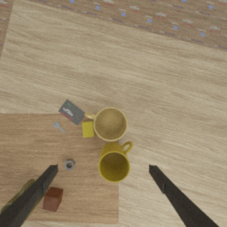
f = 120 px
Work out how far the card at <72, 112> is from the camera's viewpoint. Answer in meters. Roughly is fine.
About 0.40 meters
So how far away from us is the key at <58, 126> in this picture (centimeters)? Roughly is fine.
About 40 centimeters
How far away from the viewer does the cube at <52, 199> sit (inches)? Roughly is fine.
About 14 inches
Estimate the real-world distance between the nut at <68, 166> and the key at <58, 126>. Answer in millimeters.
About 144 millimeters
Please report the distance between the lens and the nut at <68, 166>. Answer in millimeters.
About 399 millimeters
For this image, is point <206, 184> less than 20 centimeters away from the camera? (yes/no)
No
